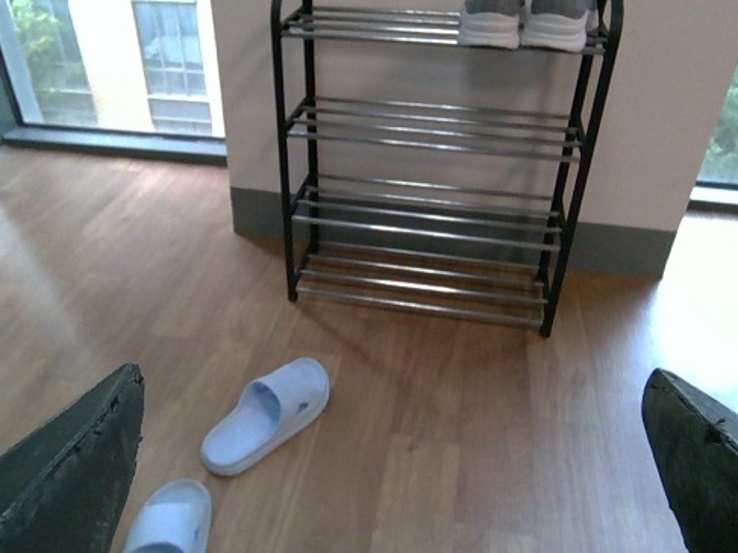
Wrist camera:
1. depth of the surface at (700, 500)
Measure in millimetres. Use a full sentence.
The camera is separated from the surface at (700, 500) by 88 millimetres.
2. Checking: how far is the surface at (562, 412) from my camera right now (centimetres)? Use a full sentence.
Seen from the camera, the surface at (562, 412) lies at a depth of 82.1 centimetres.
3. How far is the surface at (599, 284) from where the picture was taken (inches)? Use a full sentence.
The surface at (599, 284) is at a depth of 42.6 inches.
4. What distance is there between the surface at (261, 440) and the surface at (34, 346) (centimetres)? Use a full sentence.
The surface at (261, 440) and the surface at (34, 346) sit about 43.5 centimetres from each other.
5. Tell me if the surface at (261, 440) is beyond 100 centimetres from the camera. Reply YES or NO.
NO
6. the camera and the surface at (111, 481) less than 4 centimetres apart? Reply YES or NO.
NO
